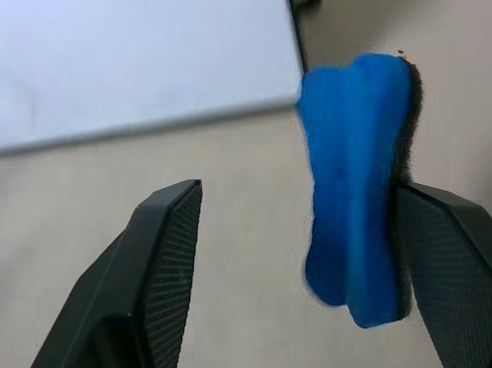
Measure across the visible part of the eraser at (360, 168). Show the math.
Real size ≈ 6.8 cm
Edges: (360, 56), (360, 326)
Apparent size = 326 - 56 = 270 px
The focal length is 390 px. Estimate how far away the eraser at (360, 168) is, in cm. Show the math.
Distance from the camera = focal length * real size / apparent size = 390 * 6.8 / 270 = 9.8 cm
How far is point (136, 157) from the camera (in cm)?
24.9
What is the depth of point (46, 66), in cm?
24.7
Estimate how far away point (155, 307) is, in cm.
6.4
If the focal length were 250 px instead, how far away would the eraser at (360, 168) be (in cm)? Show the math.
Distance from the camera = focal length * real size / apparent size = 250 * 6.8 / 270 = 6.3 cm
